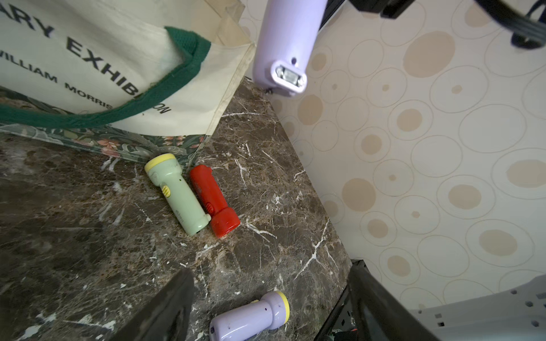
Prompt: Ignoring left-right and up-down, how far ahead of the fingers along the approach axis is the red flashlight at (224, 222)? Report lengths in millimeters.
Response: About 179 millimeters, forward only.

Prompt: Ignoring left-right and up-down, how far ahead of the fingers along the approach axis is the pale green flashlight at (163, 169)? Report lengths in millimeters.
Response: About 190 millimeters, forward only.

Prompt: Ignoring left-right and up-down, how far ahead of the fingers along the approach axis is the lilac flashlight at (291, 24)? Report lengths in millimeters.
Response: About 73 millimeters, forward only.

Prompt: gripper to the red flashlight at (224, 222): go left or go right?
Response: Left, that's it.

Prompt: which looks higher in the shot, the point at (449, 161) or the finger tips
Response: In the shot, the point at (449, 161) appears higher than the finger tips.

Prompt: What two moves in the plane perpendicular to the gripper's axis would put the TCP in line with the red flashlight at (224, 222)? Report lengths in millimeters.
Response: The gripper should go 74 millimeters left and 122 millimeters down.

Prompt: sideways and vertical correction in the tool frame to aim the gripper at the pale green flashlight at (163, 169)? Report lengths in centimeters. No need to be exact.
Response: You'd move 16 centimeters left and 4 centimeters down.

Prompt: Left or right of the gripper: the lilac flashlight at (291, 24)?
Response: Going by the photo, right.

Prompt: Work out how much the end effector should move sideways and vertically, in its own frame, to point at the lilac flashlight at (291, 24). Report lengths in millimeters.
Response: You'd move 12 millimeters right and 109 millimeters up.

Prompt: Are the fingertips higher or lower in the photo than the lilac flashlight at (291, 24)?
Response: The fingertips are lower in the photo.

